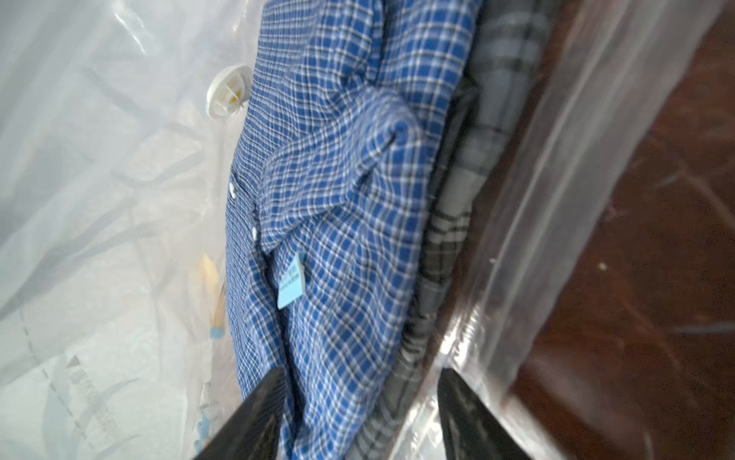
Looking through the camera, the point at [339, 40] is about 9.6 centimeters away.
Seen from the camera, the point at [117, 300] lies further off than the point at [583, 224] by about 45.9 centimeters.
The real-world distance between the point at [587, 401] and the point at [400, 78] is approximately 10.9 centimeters.
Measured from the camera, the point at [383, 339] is 9.5 centimeters away.
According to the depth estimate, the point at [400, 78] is 8.6 centimeters from the camera.
